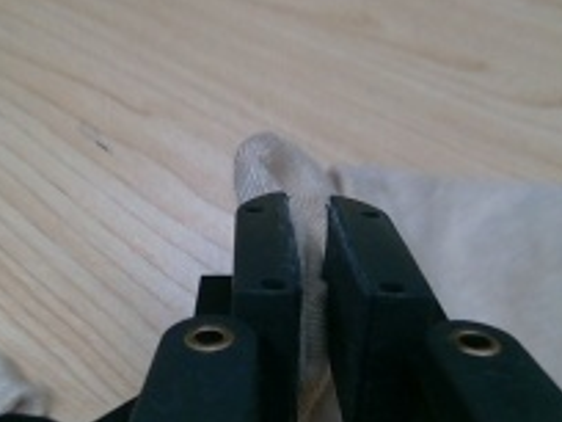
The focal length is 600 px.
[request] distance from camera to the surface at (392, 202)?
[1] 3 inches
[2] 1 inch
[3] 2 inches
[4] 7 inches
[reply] 4
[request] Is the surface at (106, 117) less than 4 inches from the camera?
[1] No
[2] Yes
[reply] 1
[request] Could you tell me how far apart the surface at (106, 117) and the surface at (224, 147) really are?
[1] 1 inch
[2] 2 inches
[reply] 2
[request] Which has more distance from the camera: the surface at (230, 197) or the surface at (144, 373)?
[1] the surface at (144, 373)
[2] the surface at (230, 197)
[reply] 2
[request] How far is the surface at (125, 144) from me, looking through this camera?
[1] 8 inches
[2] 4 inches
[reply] 1
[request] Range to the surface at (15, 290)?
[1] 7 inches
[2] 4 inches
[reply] 1
